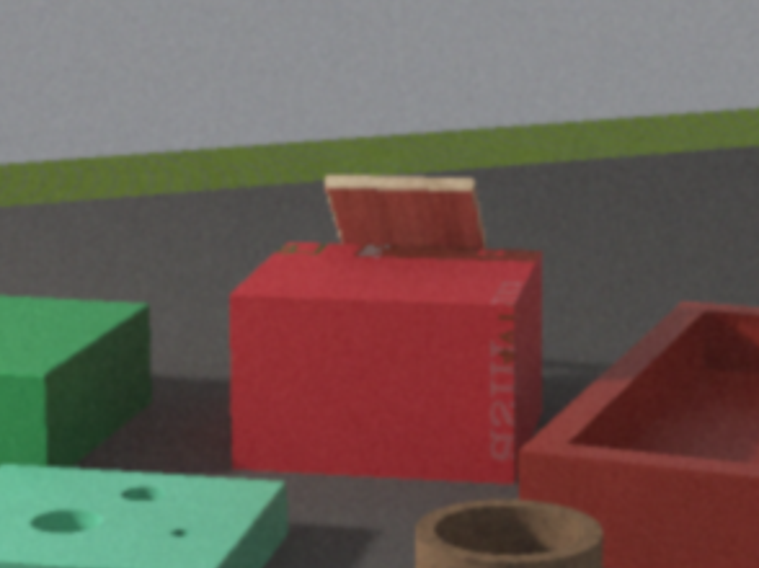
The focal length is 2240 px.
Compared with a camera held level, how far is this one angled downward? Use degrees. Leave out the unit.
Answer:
13
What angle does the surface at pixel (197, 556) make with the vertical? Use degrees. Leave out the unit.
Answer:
90
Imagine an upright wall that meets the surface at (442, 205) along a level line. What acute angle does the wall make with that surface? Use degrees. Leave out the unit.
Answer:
47
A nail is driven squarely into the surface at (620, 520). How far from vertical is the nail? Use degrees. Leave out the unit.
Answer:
90
